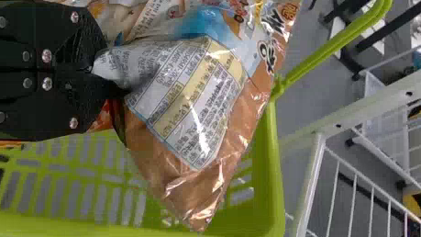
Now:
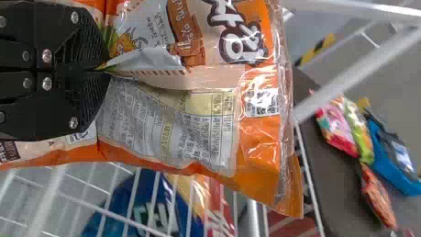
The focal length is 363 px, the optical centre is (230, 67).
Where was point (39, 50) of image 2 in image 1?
on the gripper
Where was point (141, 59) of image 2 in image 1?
moved
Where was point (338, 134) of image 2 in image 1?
out of view
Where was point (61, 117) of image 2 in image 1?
on the gripper
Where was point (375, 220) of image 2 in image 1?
out of view
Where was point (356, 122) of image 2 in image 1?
out of view
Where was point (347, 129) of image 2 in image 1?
out of view
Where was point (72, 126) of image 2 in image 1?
on the gripper
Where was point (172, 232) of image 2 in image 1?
out of view
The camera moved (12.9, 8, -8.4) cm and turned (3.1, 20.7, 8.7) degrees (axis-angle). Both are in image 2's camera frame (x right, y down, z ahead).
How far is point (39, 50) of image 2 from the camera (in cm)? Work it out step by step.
Same point in image 1: it moves with the camera, so can't triangulate
Depth by eye ≈ 12.3 cm
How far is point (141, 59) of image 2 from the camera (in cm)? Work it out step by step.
Same point in image 1: it moved, so can't triangulate
Depth by eye ≈ 14.7 cm
